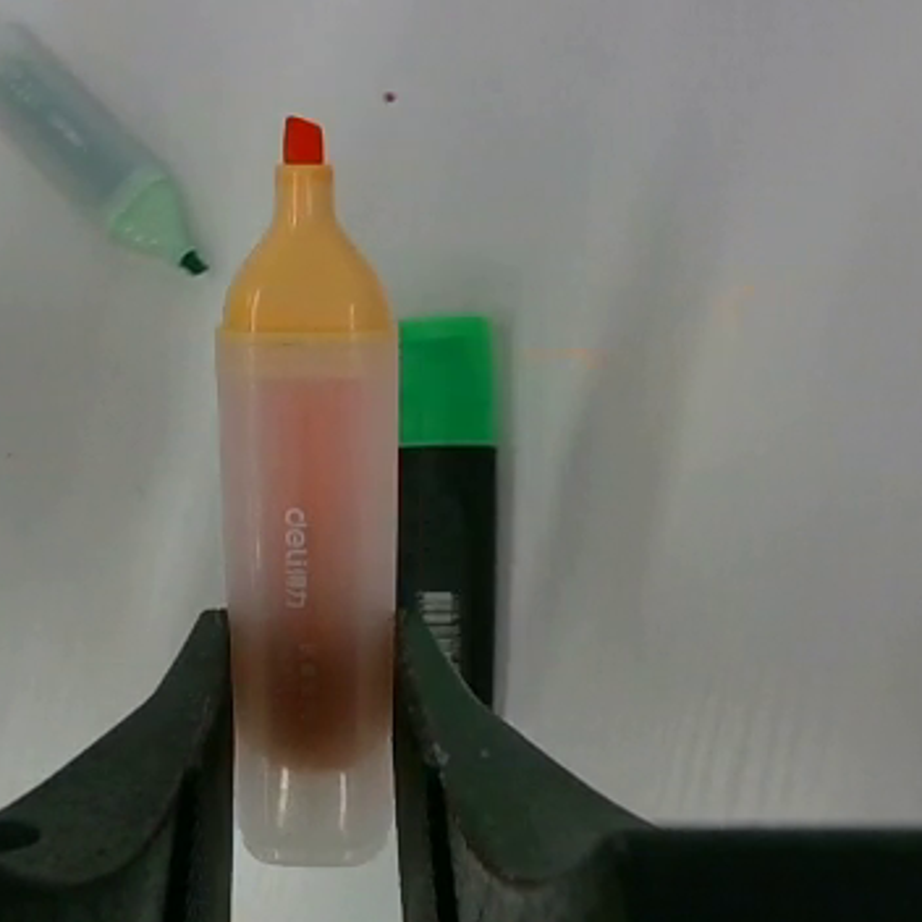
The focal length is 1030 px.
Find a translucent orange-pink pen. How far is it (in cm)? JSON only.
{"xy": [310, 349], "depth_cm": 12.4}
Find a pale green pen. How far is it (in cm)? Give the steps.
Position in the image: (24, 87)
Endpoints: (50, 181), (115, 118)
Apparent span = √((115 − 50)² + (181 − 118)²) = 91 px
True span ≈ 2.5 cm
Distance = focal length × true span ÷ apparent span = 1030 × 2.5 ÷ 91 = 28.3 cm
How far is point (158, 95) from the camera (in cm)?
28.5
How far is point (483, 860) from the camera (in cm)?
6.6
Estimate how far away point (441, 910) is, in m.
0.089
